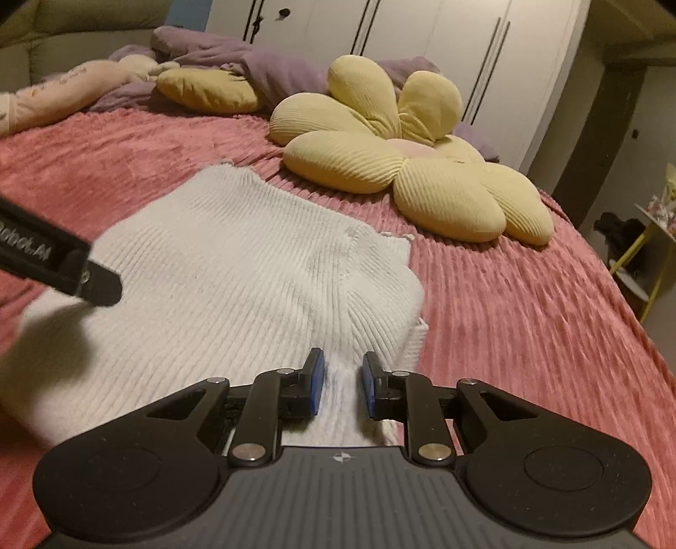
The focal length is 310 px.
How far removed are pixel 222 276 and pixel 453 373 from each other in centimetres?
15.8

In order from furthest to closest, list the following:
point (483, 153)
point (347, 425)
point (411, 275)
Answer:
point (483, 153) > point (411, 275) > point (347, 425)

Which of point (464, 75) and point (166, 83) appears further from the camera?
point (464, 75)

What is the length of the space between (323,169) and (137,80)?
2.390 feet

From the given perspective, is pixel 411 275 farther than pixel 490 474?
Yes

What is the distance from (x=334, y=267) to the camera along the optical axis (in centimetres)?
20.6

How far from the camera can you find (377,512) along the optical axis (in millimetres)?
41

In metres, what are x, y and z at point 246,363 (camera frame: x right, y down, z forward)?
(-0.039, 0.032, 0.123)

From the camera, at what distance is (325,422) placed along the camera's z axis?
113mm

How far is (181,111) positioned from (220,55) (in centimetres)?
31.4

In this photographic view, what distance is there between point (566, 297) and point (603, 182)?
3003mm

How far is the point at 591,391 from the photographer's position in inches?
7.94

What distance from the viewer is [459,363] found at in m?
0.207

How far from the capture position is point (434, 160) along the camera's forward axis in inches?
16.18

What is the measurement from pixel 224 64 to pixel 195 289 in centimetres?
88.8

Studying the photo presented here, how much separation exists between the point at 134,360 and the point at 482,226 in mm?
359

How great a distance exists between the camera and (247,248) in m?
0.204

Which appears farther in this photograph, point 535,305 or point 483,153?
point 483,153

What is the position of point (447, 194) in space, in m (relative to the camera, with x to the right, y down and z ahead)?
(0.125, -0.107, 0.350)

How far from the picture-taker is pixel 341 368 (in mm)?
134

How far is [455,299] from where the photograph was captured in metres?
0.264

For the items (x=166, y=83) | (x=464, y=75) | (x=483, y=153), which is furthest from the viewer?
(x=464, y=75)

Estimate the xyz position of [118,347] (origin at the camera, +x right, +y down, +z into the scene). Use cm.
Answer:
(-9.2, 2.6, 10.4)
